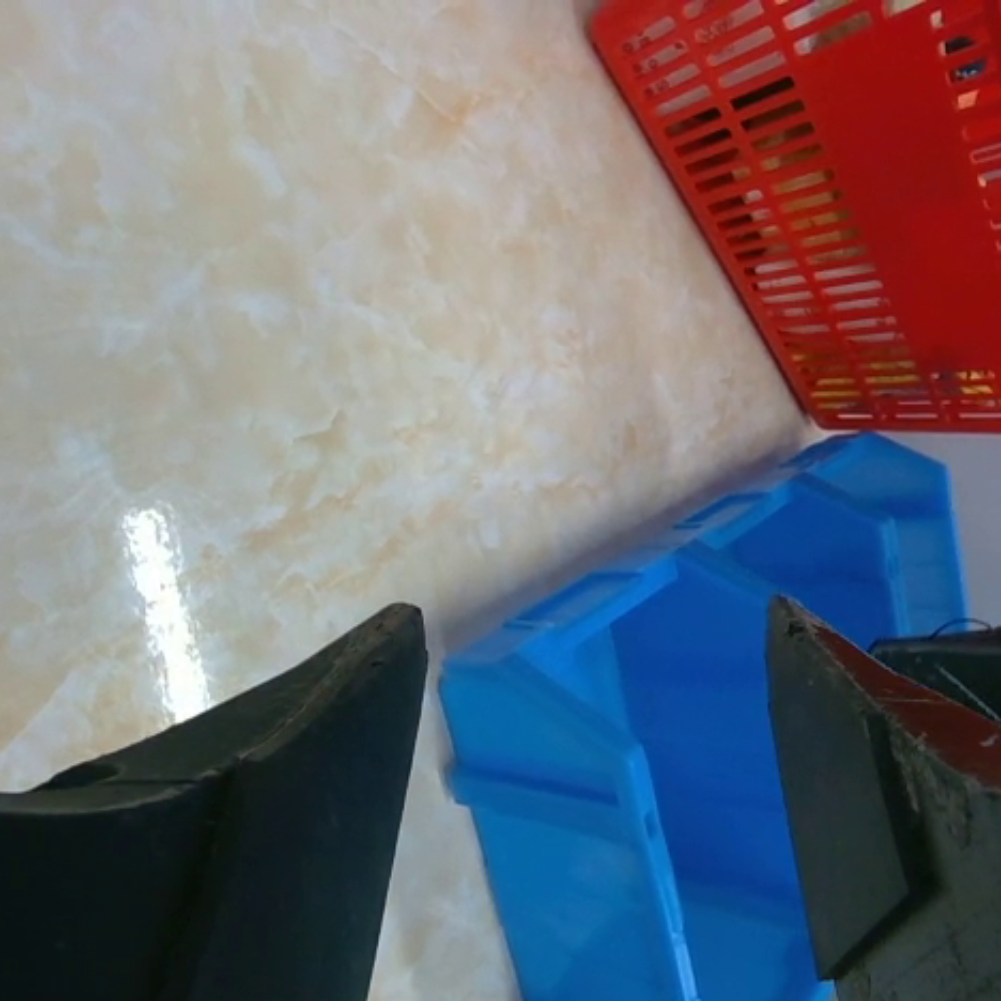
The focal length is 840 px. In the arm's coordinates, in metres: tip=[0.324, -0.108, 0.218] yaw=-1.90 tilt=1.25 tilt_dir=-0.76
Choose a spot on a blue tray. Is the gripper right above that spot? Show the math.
Blue tray: at (614, 775)
Going straight down, the gripper lands at: (123, 639)
Gap right in the image ≈ 0.141 m
Gap up in the image ≈ -0.049 m
Image right, in the arm's axes = (cos(yaw), sin(yaw)) = (cos(-1.90), sin(-1.90)) = (-0.323, -0.946)
Image up, in the arm's axes = (-sin(yaw), cos(yaw)) = (0.946, -0.323)
Move = gap right × image right + gap up × image up = 0.141 × (-0.323, -0.946) + (-0.049) × (0.946, -0.323) = (-0.092, -0.118) m
New position = tip + move = (0.324, -0.108) + (-0.092, -0.118) = (0.232, -0.226) m
Length of the move = √((-0.092)² + (-0.118)²) = 0.150 m
Lined up (within 0.02 m)? 0.150 ≥ 0.02, so no
